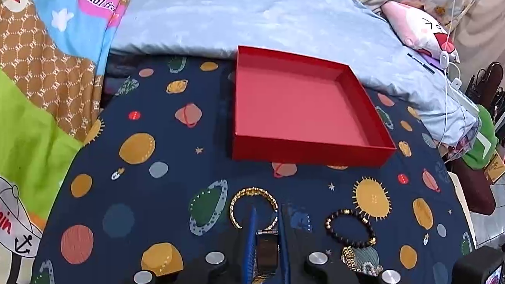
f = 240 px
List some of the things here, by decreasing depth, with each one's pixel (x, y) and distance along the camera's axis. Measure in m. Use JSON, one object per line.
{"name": "white pink pillow", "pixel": [418, 30], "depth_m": 0.818}
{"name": "red box", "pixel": [289, 108], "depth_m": 0.408}
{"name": "gold bracelet", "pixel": [250, 191], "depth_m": 0.288}
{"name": "black beaded bracelet", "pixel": [372, 241], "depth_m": 0.273}

